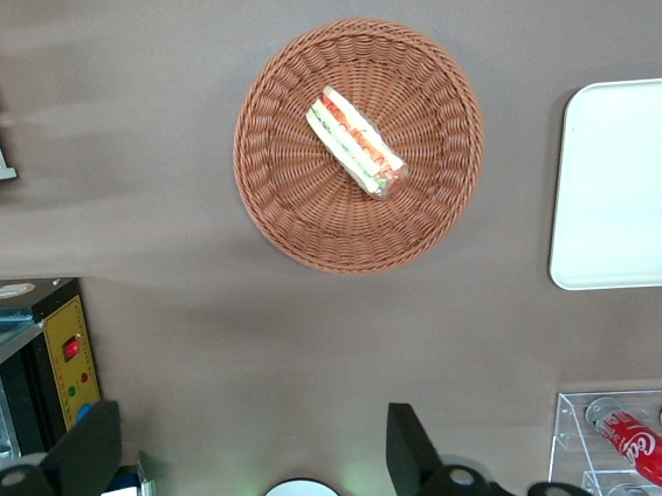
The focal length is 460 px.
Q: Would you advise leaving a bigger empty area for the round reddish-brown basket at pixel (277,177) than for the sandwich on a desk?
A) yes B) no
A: A
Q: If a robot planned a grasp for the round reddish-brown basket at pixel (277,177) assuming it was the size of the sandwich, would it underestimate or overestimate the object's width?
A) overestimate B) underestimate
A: B
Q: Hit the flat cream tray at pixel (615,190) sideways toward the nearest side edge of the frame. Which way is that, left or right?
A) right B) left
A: A
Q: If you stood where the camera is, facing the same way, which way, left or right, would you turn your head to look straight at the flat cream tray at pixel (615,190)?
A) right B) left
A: A
